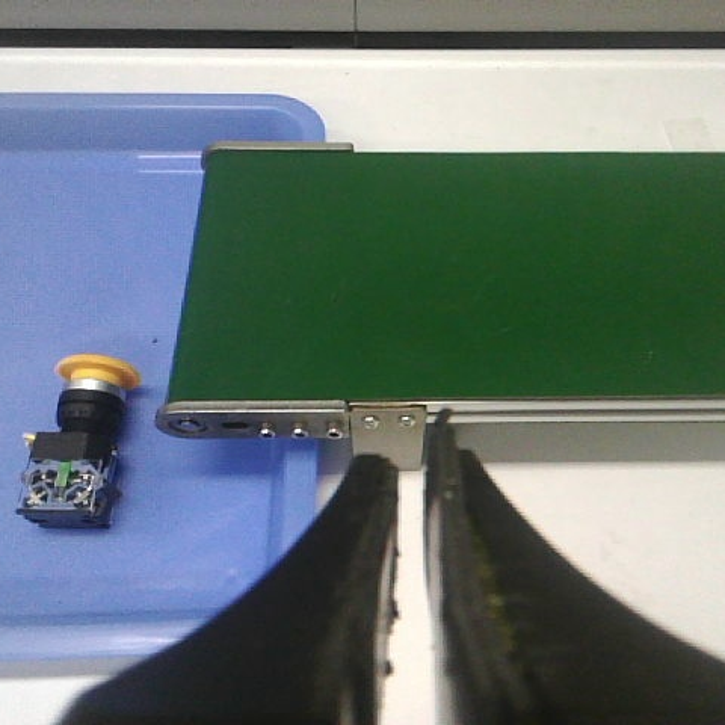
**Question:** Measuring x from the photo's centre, increasing to the left, is the green tray at <490, 286>'s horizontal error positive or negative?
**Answer:** Negative.

**Question:** Someone directly in front of the camera, looking back at it, wants to face the blue tray at <64, 197>. Should they turn left or right?
**Answer:** Right.

**Question:** If I flick the blue tray at <64, 197> sideways toward whichever left-or-right border of the image is farthest, does it go right or left?
**Answer:** Right.

**Question:** If the image were cropped to keep only x >= width / 2, would the part of the green tray at <490, 286> be cut out?
**Answer:** No.

